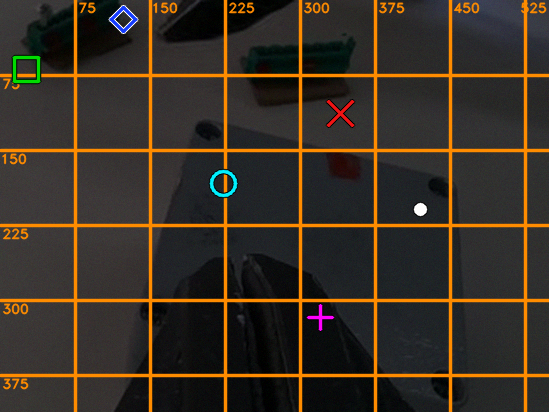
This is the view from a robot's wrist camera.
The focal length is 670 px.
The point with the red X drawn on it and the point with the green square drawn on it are 121 millimeters apart.
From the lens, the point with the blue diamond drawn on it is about 264 millimeters away.
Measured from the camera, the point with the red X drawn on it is 260 millimeters away.
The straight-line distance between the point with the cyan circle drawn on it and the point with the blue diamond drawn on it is 126 millimeters.
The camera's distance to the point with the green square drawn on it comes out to 248 millimeters.
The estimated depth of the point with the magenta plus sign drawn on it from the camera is 74 millimeters.
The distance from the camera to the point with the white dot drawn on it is 180 millimeters.
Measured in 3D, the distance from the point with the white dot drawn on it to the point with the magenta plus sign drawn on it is 112 millimeters.
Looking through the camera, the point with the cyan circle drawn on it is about 170 millimeters away.
